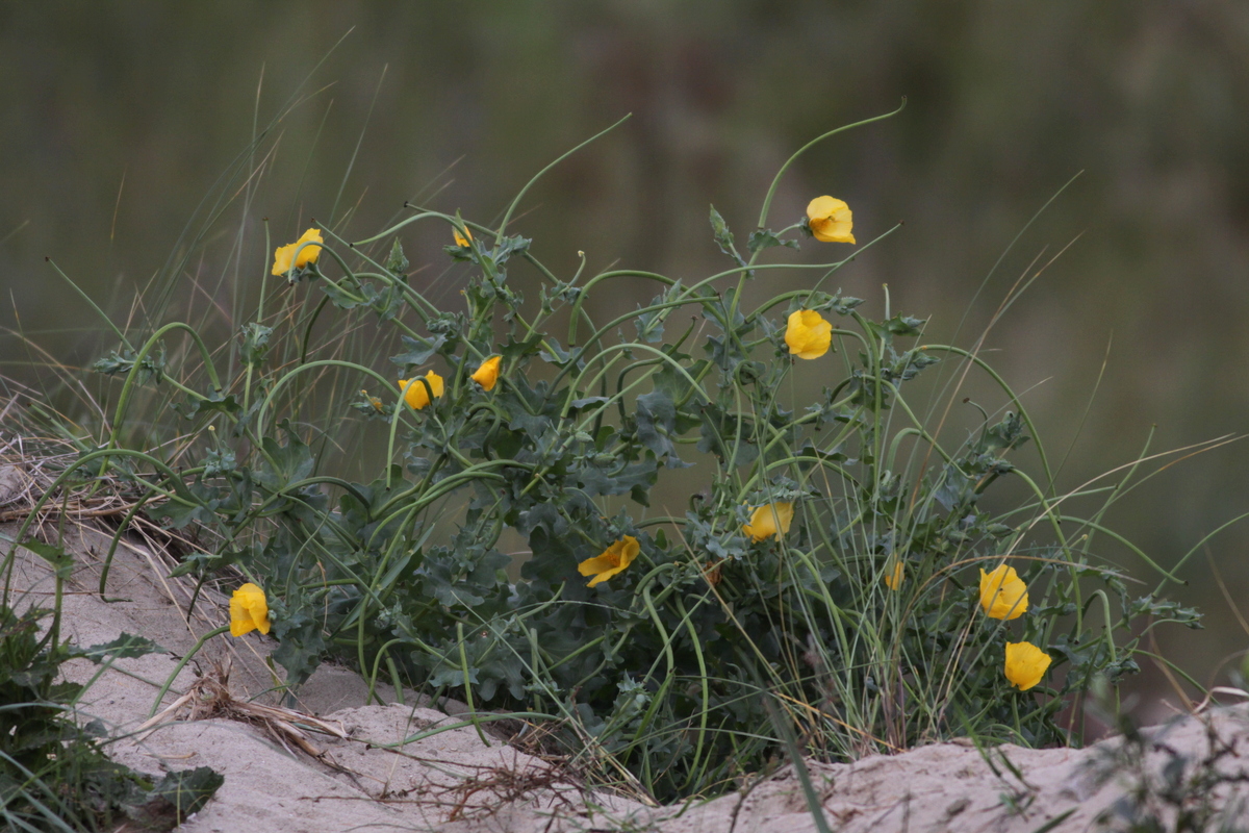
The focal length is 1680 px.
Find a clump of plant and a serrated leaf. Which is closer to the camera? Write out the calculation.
Clump of plant: at (581, 464), depth: about 172.0 cm
Serrated leaf: at (120, 649), depth: about 138.0 cm
Compare the depths: 138.0 < 172.0
Answer: serrated leaf
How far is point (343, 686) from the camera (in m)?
1.788
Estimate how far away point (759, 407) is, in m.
1.747
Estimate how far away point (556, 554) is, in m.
1.744
